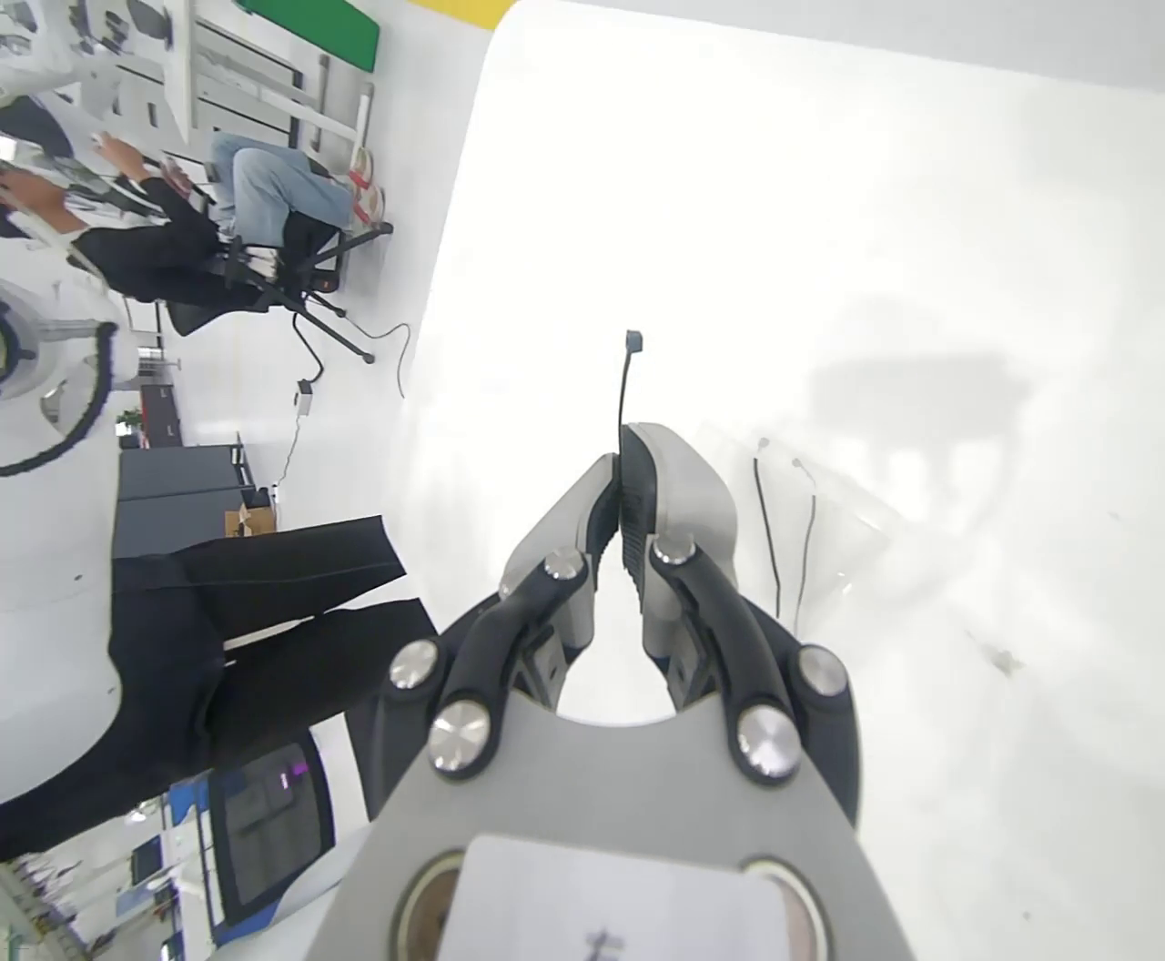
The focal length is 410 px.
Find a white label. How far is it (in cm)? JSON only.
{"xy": [528, 899], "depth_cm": 4.4}
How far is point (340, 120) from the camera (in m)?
2.090
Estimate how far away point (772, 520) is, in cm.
21.8
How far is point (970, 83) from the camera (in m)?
0.158
